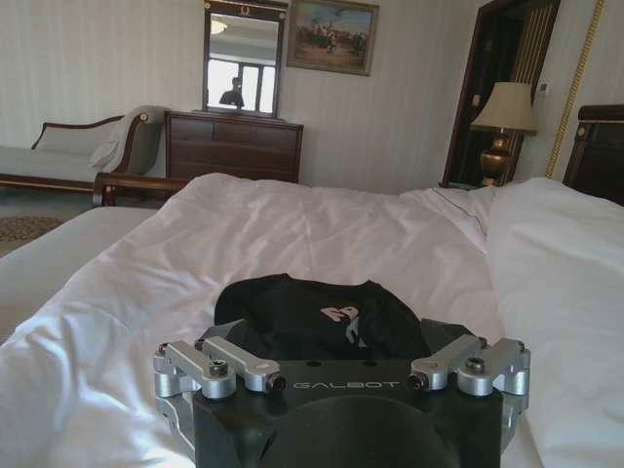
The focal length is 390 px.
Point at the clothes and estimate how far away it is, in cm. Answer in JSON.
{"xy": [312, 316], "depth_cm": 59.4}
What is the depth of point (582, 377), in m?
0.430
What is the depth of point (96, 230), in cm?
146.6
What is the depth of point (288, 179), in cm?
341.6
